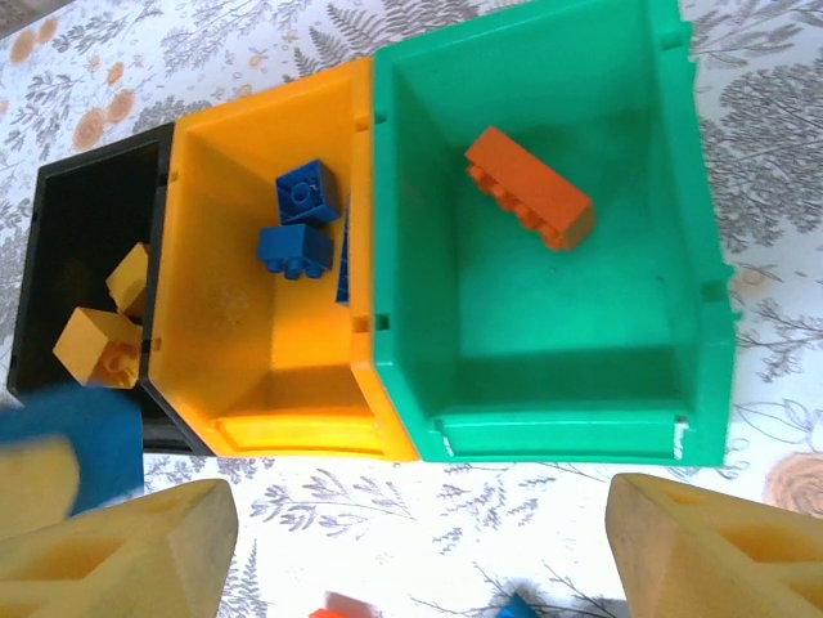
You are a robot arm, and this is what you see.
<question>After a horizontal flip of this frame, like a selfie preview, where would the yellow-orange bin @ (264, 363) appear: right or left?
[A] right
[B] left</question>
<answer>A</answer>
<question>To place a caption next to the blue brick @ (298, 250) inside the gap between the blue brick @ (298, 250) and the gripper, should it sit to the right or left of the blue brick @ (298, 250)?
[A] right
[B] left</question>
<answer>A</answer>
<question>If an object sitting exactly at the photo's centre swapped places with the yellow-orange bin @ (264, 363), which way would that object move, right or left?
[A] right
[B] left</question>
<answer>B</answer>
